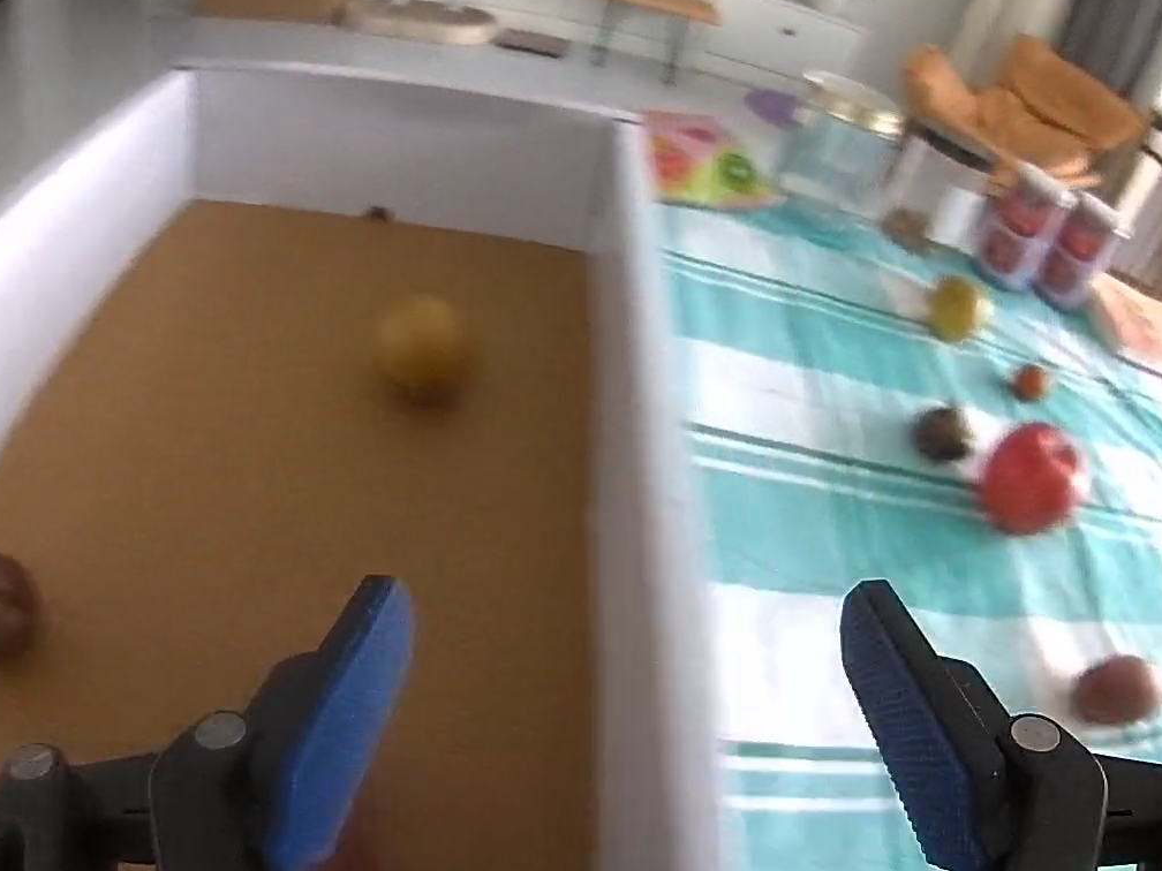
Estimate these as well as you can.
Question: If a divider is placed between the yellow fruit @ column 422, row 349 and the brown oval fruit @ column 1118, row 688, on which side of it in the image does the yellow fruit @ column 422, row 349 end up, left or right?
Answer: Left.

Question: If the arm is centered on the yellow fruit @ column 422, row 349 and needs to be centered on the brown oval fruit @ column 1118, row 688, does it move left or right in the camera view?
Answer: Right.

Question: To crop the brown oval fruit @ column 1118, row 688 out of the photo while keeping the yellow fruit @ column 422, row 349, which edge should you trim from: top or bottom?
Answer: Bottom.

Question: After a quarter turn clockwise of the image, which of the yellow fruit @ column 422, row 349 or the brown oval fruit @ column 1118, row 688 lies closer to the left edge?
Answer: The brown oval fruit.

